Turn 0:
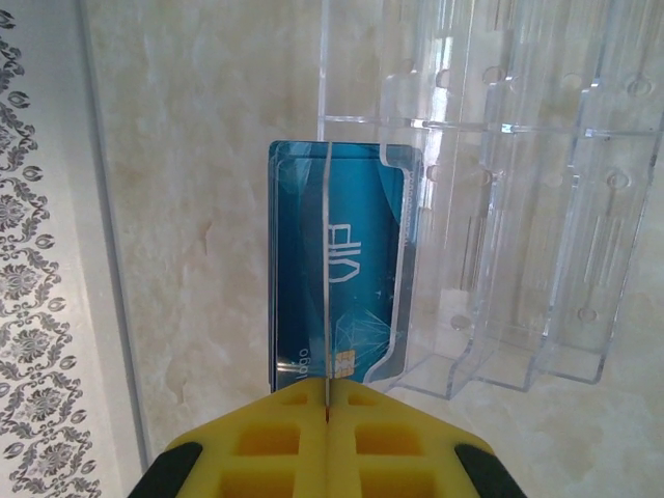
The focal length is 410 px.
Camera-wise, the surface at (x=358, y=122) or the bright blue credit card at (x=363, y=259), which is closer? The bright blue credit card at (x=363, y=259).
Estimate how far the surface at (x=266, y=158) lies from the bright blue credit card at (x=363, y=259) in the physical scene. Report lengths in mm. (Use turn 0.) 149 millimeters.
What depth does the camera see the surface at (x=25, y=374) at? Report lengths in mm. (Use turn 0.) 359 millimeters.
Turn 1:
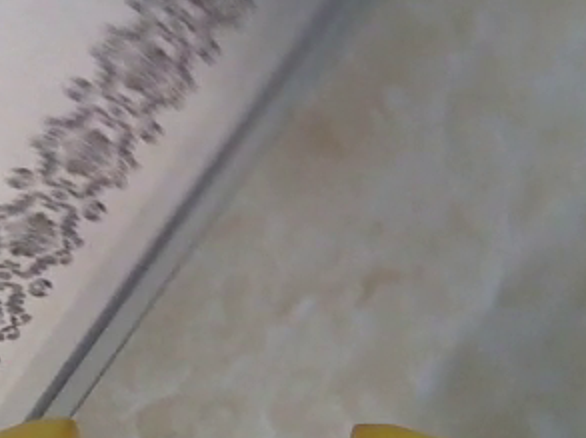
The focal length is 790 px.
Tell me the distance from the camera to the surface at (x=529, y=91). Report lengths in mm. 389 millimeters.
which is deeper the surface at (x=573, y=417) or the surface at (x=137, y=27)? The surface at (x=137, y=27).
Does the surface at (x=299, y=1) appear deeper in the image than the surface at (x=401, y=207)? Yes.
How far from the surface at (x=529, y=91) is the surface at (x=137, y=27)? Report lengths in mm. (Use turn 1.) 207 millimeters.
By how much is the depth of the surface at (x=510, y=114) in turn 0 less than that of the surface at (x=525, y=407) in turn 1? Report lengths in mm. 159 millimeters.
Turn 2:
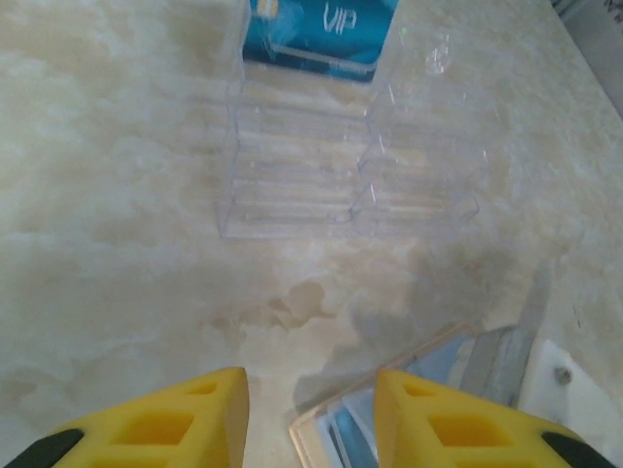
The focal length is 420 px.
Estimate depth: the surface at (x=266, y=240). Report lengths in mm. 268 millimeters.
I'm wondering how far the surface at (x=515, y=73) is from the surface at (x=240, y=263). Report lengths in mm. 460 millimeters.
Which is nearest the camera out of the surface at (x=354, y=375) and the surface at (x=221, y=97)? The surface at (x=354, y=375).
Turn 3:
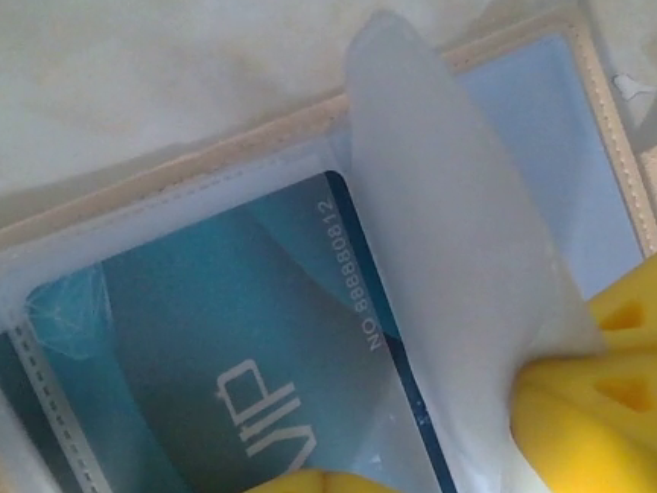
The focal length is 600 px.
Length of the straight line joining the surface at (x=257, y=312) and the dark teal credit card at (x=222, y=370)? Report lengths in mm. 11 millimeters.
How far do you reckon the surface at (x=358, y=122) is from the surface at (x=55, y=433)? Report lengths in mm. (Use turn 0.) 402 millimeters.
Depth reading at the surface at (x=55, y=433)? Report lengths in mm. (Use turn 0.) 386 millimeters.
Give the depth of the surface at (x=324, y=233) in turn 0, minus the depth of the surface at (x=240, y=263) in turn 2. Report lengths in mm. -123 millimeters.
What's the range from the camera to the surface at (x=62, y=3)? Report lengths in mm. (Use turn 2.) 277 millimeters.
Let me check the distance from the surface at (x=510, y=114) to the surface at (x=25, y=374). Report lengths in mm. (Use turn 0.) 428 millimeters.
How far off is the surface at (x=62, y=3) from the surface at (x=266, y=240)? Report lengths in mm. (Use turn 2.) 211 millimeters.
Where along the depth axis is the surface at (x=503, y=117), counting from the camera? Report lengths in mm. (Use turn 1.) 393 millimeters.
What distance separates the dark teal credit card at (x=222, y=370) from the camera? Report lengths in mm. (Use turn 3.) 93 millimeters.
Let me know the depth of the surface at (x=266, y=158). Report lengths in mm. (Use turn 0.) 266 millimeters.
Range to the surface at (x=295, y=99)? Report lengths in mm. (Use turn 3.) 112 millimeters.
